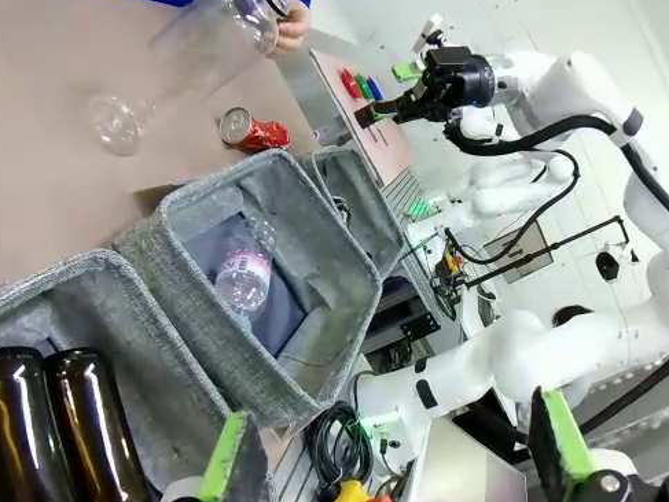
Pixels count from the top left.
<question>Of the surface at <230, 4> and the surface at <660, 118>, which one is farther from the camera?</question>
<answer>the surface at <660, 118></answer>
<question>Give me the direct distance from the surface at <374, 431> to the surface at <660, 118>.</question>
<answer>~358.5 cm</answer>
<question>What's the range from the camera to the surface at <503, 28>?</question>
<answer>~329.1 cm</answer>
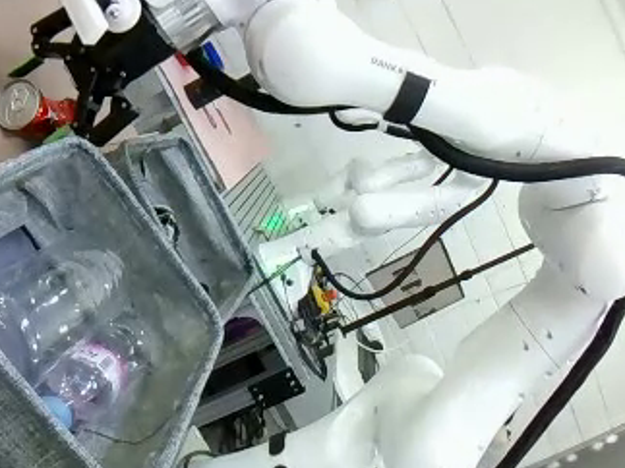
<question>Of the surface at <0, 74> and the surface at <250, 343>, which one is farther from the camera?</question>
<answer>the surface at <250, 343></answer>
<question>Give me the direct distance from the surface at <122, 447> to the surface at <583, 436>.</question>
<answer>~448.3 cm</answer>
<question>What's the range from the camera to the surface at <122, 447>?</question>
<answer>~49.3 cm</answer>
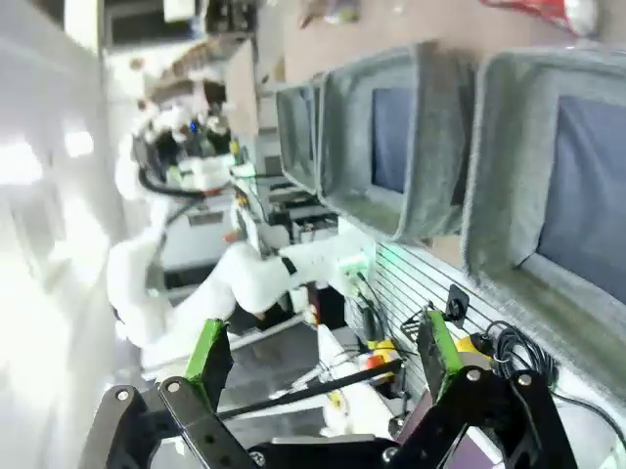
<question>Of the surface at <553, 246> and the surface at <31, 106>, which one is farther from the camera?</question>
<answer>the surface at <31, 106></answer>
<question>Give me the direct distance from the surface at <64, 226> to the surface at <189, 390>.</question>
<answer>~348.9 cm</answer>
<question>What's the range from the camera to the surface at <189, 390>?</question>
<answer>~9.8 cm</answer>
